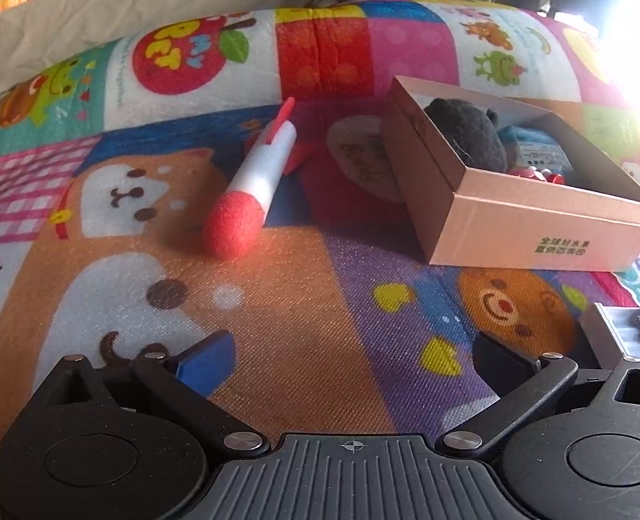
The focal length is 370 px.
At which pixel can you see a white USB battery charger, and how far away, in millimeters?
[630,335], 162 millimeters

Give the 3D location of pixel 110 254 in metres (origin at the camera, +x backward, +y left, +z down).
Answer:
(-0.201, 0.127, -0.002)

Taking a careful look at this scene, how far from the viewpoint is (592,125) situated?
15.42 inches

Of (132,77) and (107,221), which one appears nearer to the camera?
(107,221)

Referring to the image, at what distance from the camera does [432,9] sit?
1.272ft

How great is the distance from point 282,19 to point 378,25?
106 mm

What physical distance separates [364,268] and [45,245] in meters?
0.210

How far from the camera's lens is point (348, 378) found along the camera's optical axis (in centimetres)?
15.9

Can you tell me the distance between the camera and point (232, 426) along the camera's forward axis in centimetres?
7.1

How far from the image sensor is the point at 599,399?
64 mm

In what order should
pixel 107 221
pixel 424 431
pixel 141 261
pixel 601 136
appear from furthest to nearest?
1. pixel 601 136
2. pixel 107 221
3. pixel 141 261
4. pixel 424 431

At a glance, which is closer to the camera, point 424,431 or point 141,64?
point 424,431

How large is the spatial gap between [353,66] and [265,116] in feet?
0.350

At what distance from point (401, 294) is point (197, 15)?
3.070 ft

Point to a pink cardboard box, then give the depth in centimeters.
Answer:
(515, 212), 19.7 centimeters

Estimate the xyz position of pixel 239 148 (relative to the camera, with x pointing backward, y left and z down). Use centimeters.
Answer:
(-32.4, 7.4, -10.1)

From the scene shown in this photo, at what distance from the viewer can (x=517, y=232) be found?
20.7 centimetres

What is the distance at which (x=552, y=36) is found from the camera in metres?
0.392

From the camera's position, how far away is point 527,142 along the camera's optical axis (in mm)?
301
